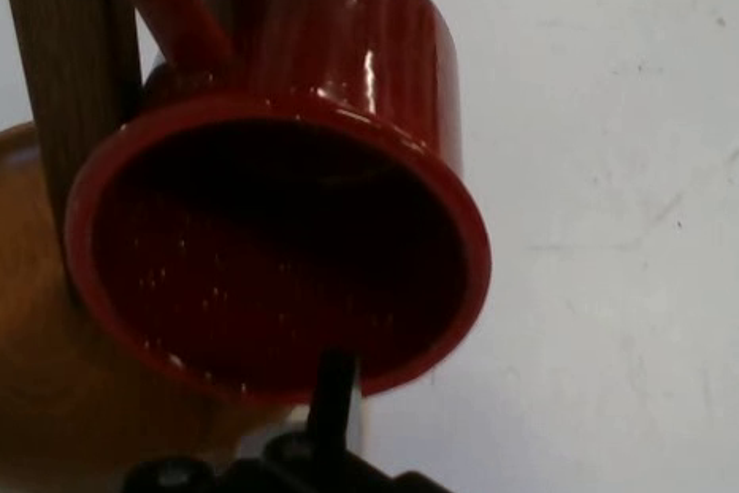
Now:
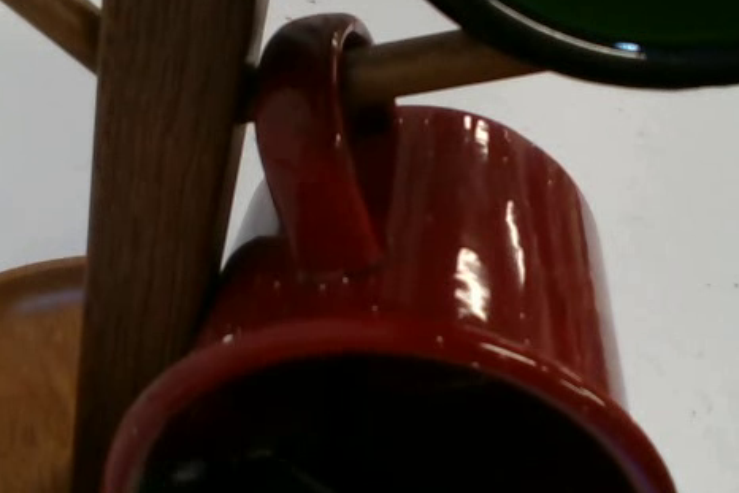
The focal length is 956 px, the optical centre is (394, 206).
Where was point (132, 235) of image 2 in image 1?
[55, 72]
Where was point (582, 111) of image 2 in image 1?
out of view
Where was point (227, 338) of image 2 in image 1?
[123, 126]
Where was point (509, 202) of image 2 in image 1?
[346, 3]
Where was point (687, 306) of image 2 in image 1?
[594, 93]
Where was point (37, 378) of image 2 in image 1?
[31, 214]
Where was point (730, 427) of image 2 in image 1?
[626, 186]
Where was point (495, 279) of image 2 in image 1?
[324, 59]
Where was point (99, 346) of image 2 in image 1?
[55, 166]
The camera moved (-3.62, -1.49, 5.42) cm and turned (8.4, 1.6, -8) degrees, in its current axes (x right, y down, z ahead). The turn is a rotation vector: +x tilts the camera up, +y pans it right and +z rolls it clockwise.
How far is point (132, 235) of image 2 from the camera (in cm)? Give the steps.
Same point in image 1: (55, 72)
Lens distortion: small
Corrected for the turn = (55, 72) rotated by (-8.4, -1.6, 8) degrees = (42, 165)
Parallax in x = 42 - 132 = -90 px
Pixels from centre = 42 - 394 = -352 px
Depth = (focal length * move right - pixels from centre * move ahead) / parallax = (956 * (-3.62) - (-352) * 5.42) / (-90) = (-3460.72 - (-1907.84)) / (-90) = -1552.88 / (-90) = 17.3 cm
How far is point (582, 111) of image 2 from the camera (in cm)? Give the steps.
Same point in image 1: out of view, so can't triangulate
Depth by eye ~ 47.4 cm
